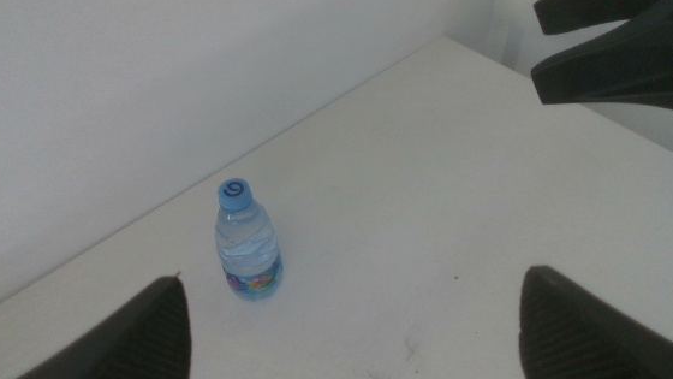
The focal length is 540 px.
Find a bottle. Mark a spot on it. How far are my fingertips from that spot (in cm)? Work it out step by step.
Where the fingertips would meet: at (353, 314), depth ~ 11.9 cm
Bottle: at (245, 236), depth ~ 54.2 cm
Forward = object depth - fingertip depth = 54.2 - 11.9 = 42.3 cm
Right of the fingertips ~ -9.3 cm
Down from the fingertips ~ 3.2 cm
Distance = sqrt(forward**2 + right**2 + down**2) = sqrt(42.3**2 + (-9.3)**2 + 3.2**2) = 43.4 cm
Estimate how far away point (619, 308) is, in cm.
59.5
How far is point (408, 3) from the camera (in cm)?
86.9
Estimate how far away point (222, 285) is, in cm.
65.1
